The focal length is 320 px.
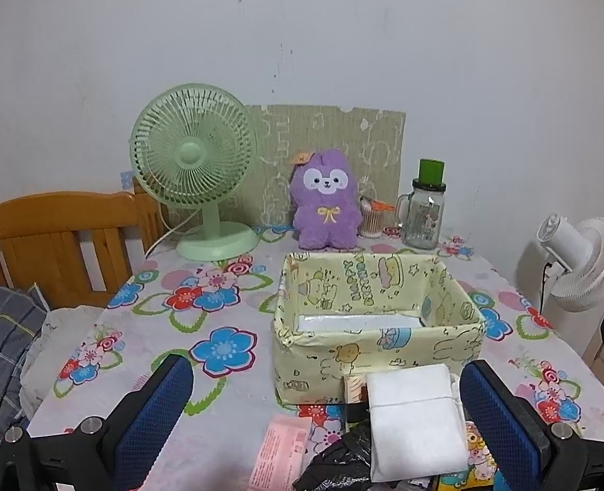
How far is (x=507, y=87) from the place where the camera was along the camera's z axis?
64.0 cm

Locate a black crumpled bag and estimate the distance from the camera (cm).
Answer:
[335, 472], 18.3 cm

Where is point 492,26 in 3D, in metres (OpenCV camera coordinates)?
(0.467, -0.574, 0.573)

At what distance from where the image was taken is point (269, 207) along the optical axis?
0.759 meters

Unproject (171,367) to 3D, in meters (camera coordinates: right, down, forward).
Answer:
(-0.043, 0.039, 0.094)

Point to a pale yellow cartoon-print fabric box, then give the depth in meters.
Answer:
(373, 345), 0.257 meters

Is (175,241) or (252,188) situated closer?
(175,241)

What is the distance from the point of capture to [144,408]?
2.87 inches

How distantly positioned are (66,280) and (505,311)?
1.094 meters

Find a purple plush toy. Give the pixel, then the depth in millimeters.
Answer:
(325, 203), 633 millimeters

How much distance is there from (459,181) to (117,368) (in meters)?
0.814

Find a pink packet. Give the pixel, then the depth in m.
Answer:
(279, 454), 0.234 m

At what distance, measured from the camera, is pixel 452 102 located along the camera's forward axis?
0.664 metres

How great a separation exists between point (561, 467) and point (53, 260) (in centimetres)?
106.7

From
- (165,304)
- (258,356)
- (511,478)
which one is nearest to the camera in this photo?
(511,478)

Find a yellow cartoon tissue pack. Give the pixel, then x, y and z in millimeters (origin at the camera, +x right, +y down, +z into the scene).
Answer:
[466,480], at (123, 179, 173)

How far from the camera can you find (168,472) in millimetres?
213

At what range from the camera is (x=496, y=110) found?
2.188 ft

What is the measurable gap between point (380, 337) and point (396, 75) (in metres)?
0.627

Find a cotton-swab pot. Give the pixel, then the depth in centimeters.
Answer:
[372, 218], 68.8 centimeters

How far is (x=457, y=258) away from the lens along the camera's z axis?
24.19 inches

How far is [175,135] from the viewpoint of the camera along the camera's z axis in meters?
0.469

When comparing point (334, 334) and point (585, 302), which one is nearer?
point (334, 334)
